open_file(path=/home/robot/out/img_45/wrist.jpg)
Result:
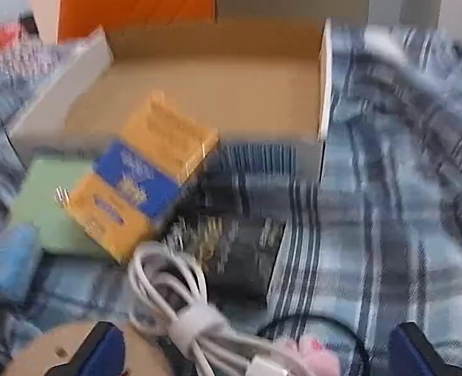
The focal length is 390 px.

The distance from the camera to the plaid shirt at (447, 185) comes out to 0.226 meters.
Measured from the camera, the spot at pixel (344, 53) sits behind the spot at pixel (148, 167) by 0.149 meters.
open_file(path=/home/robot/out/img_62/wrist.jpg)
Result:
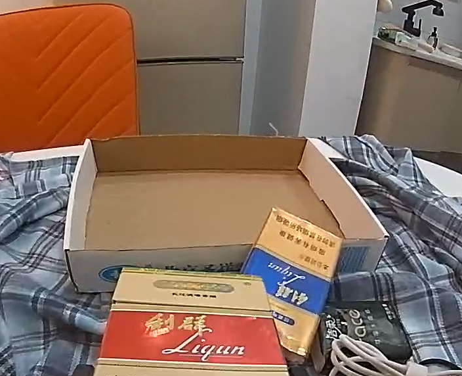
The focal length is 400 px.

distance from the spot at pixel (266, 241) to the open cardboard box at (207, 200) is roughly 0.145 meters
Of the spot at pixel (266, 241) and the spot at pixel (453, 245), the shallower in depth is the spot at pixel (266, 241).
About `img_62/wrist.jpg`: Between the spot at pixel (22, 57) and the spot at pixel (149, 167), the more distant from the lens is the spot at pixel (22, 57).
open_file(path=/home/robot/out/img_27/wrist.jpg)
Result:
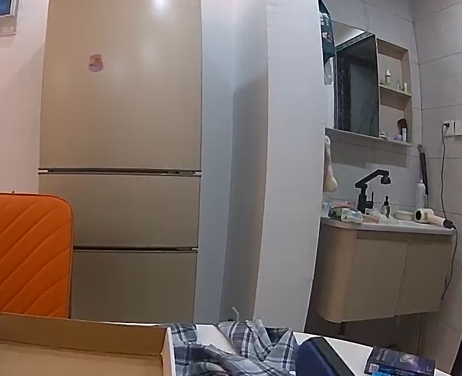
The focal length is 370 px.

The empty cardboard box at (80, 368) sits 0.347 meters from the camera.
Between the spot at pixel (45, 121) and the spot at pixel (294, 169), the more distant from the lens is the spot at pixel (294, 169).
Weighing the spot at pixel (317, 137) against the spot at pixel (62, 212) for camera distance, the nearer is the spot at pixel (62, 212).
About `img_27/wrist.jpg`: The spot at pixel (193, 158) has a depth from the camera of 1.157 meters.
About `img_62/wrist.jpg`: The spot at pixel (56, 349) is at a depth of 0.212 meters.
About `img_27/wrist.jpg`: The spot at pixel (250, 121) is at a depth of 1.497 meters.
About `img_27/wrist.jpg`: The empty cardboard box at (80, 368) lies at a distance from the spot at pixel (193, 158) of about 0.863 meters.
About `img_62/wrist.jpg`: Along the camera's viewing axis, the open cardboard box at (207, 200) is 0.386 meters out.
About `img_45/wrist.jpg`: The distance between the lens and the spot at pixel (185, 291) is 0.164 meters.
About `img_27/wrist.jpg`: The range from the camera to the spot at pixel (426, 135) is 2.002 meters.
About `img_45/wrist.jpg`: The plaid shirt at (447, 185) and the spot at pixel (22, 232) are 0.263 meters apart.
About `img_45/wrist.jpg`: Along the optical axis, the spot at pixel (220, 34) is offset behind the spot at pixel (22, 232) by 0.173 meters.
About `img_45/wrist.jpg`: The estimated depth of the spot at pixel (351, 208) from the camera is 0.207 meters.
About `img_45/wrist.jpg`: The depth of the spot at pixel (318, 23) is 0.341 meters.
